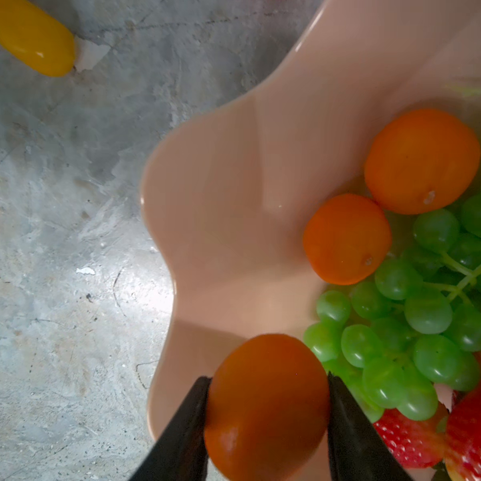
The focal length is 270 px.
<question>Estimate the straight-line distance from the gripper tips to the tangerine at (267,412).</question>
<answer>2.1 cm.</answer>
